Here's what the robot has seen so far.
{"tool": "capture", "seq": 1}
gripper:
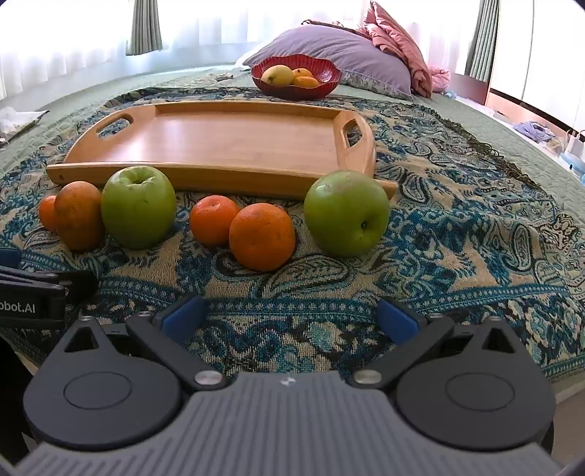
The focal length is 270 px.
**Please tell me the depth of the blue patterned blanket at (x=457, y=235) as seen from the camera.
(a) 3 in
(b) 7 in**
(b) 7 in

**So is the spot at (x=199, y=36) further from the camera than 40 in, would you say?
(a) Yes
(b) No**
(a) Yes

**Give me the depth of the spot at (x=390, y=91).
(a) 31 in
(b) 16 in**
(a) 31 in

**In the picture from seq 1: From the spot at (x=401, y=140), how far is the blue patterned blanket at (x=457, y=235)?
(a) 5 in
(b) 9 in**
(b) 9 in

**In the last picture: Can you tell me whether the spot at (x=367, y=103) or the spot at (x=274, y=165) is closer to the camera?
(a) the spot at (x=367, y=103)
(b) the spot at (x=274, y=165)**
(b) the spot at (x=274, y=165)

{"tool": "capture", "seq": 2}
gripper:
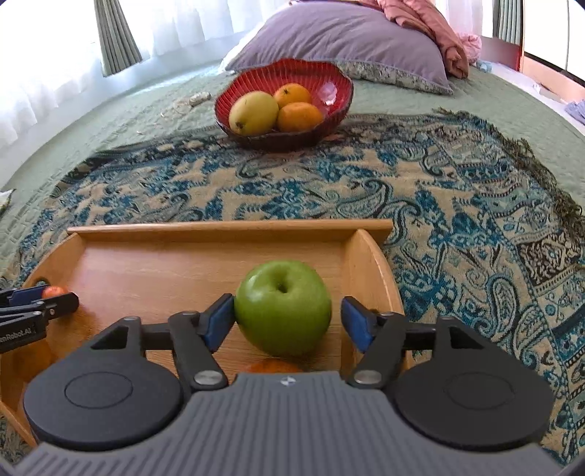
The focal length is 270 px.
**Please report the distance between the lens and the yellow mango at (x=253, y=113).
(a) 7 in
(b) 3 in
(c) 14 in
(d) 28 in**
(c) 14 in

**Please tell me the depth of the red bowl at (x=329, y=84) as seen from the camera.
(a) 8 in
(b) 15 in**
(b) 15 in

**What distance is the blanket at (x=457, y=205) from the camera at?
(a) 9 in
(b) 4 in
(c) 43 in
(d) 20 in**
(a) 9 in

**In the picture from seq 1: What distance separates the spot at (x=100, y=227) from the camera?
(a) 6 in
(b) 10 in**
(a) 6 in

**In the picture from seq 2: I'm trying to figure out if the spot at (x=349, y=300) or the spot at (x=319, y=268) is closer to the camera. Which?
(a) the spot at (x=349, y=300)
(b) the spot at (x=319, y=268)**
(a) the spot at (x=349, y=300)

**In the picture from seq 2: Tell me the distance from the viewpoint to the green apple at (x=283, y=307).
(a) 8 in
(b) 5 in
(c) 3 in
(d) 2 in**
(b) 5 in

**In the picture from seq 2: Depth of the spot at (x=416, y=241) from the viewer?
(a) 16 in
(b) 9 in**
(b) 9 in

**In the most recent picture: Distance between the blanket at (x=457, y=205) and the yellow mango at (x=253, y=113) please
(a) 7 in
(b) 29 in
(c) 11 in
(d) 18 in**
(c) 11 in

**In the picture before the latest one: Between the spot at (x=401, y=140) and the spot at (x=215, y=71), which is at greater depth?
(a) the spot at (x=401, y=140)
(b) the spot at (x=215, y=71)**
(b) the spot at (x=215, y=71)

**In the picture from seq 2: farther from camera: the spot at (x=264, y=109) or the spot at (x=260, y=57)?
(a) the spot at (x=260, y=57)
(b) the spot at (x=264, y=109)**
(a) the spot at (x=260, y=57)

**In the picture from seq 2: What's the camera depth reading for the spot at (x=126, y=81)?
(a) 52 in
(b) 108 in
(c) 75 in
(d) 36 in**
(a) 52 in

